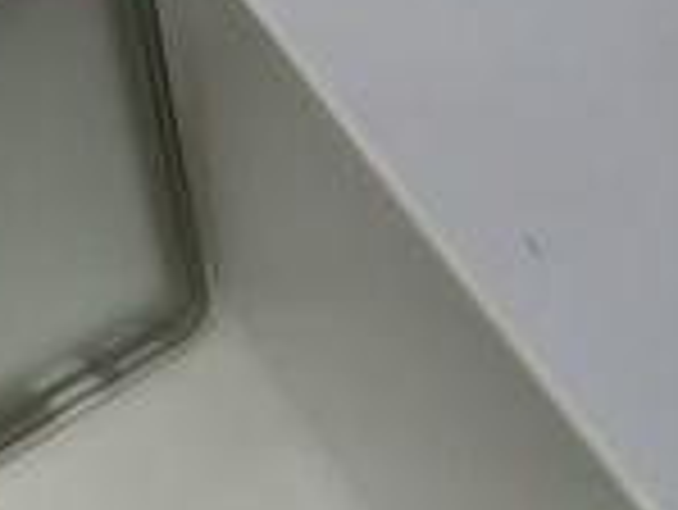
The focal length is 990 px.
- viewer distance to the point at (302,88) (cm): 19.0
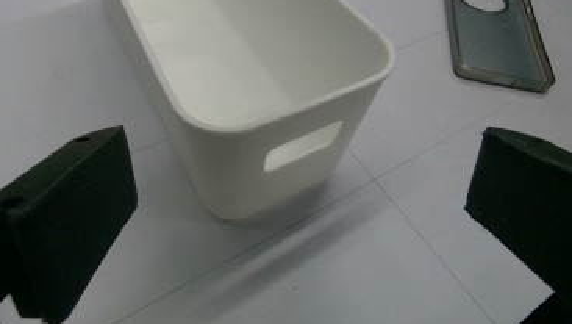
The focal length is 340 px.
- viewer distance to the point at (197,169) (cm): 15.4
